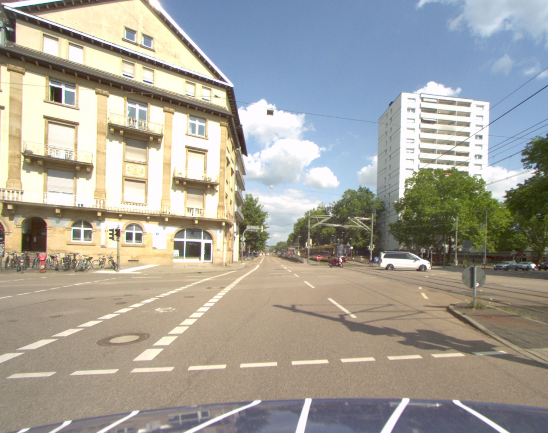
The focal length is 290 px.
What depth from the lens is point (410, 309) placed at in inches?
318

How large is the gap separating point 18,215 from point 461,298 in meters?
29.6

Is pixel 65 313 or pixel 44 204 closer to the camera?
pixel 65 313

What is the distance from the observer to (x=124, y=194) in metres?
27.2

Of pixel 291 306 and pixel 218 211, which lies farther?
pixel 218 211

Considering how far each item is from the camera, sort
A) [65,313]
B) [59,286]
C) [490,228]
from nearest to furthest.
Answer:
[65,313] < [59,286] < [490,228]

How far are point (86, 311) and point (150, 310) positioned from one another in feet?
5.55

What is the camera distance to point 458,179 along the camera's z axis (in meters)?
54.9

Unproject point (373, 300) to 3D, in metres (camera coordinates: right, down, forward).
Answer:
(3.63, 3.04, 9.82)

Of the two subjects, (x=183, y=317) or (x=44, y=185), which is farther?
(x=44, y=185)

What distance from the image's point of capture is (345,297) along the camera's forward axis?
10.5 metres

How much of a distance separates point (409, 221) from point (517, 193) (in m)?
33.3

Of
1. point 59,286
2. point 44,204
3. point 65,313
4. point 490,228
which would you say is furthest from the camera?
point 490,228

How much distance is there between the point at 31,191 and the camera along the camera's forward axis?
966 inches

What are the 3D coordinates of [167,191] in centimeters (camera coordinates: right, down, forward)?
(-959, -212, 2849)

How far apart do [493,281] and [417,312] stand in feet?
50.7

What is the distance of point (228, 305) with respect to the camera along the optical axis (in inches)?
353

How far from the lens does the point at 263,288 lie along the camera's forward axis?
1288 cm

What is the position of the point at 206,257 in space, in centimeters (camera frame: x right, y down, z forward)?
(-742, 485, 3344)

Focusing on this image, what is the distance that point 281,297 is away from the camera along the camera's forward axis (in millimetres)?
10414

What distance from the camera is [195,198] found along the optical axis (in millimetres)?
29710

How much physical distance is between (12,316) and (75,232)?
2458cm

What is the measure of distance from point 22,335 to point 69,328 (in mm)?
725
